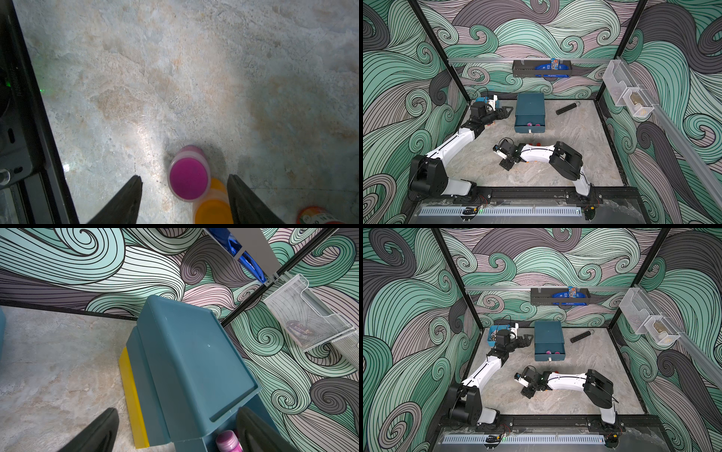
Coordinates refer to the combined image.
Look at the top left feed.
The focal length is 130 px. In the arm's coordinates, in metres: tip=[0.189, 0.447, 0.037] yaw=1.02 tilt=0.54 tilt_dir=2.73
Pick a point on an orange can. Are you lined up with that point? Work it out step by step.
Orange can: at (213, 205)
Where the gripper would land: (183, 181)
Gap right in the image ~ 0.023 m
Gap up in the image ~ -0.016 m
Image right, in the arm's axes = (cos(yaw), sin(yaw)) = (cos(1.02), sin(1.02)) = (0.523, 0.852)
Image up, in the arm's axes = (-sin(yaw), cos(yaw)) = (-0.852, 0.523)
Move = gap right * image right + gap up * image up = 0.023 * (0.523, 0.852) + (-0.016) * (-0.852, 0.523) = (0.026, 0.011) m
Target = tip + move = (0.189, 0.447) + (0.026, 0.011) = (0.215, 0.458) m
Distance to move = sqrt(0.026**2 + 0.011**2) = 0.028 m
Lined up (within 0.02 m)? 0.028 >= 0.02, so no
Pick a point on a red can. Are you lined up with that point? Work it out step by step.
Red can: at (318, 214)
Where the gripper would land: (183, 181)
Gap right in the image ~ 0.114 m
Gap up in the image ~ -0.030 m
Image right, in the arm's axes = (cos(yaw), sin(yaw)) = (cos(1.02), sin(1.02)) = (0.523, 0.852)
Image up, in the arm's axes = (-sin(yaw), cos(yaw)) = (-0.852, 0.523)
Move = gap right * image right + gap up * image up = 0.114 * (0.523, 0.852) + (-0.030) * (-0.852, 0.523) = (0.085, 0.081) m
Target = tip + move = (0.189, 0.447) + (0.085, 0.081) = (0.274, 0.528) m
Distance to move = sqrt(0.085**2 + 0.081**2) = 0.117 m
Lined up (within 0.02 m)? 0.117 >= 0.02, so no
